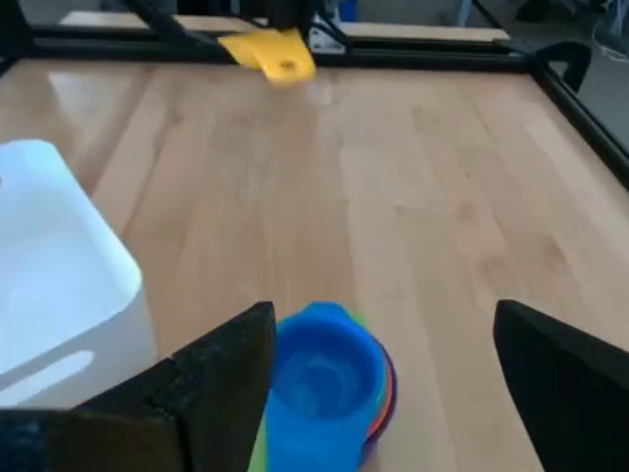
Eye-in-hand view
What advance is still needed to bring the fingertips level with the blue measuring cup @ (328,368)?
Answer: 0.108 m.
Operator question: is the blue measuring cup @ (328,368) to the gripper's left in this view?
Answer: yes
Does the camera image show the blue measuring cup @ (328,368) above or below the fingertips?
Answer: Below.
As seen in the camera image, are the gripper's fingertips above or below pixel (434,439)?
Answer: Above.
